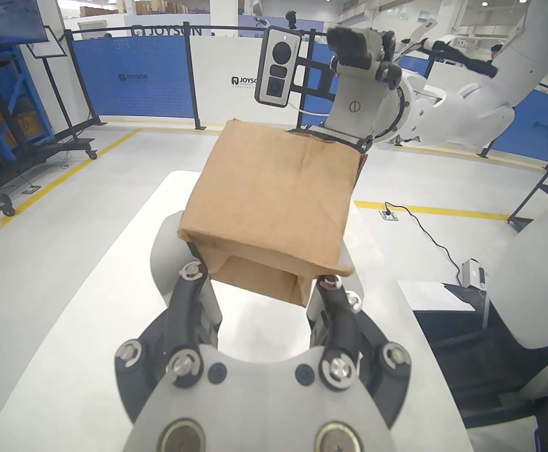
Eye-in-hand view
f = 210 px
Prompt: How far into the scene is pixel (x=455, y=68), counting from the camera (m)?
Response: 2.29m

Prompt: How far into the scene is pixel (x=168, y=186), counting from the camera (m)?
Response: 0.60m

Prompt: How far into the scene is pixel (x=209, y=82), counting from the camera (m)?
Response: 2.52m

